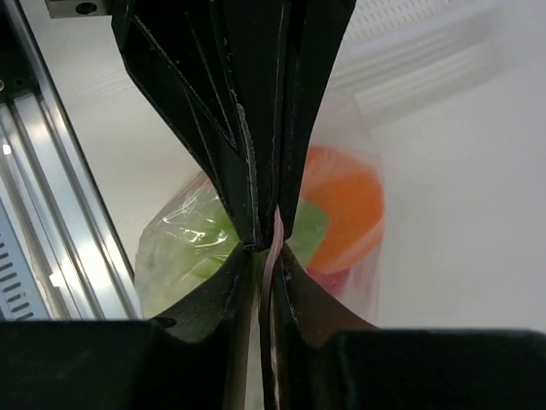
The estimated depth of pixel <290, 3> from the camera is 9 centimeters.
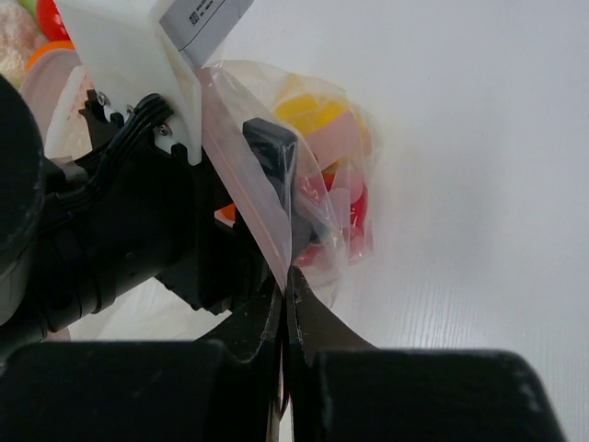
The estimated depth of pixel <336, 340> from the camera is 8 centimeters.
